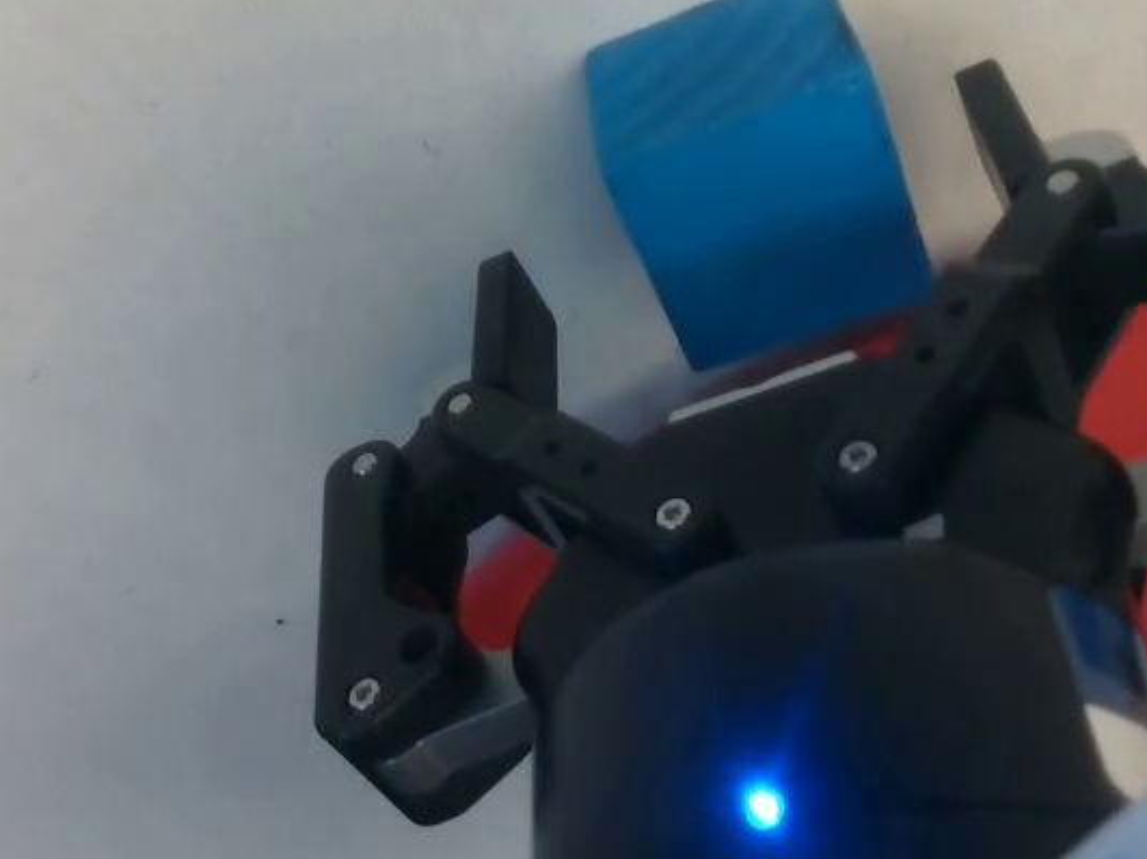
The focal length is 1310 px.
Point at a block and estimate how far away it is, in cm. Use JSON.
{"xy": [761, 156], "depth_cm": 22.5}
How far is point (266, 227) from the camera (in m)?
0.290
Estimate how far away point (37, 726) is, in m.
0.394
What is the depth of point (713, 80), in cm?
23.4
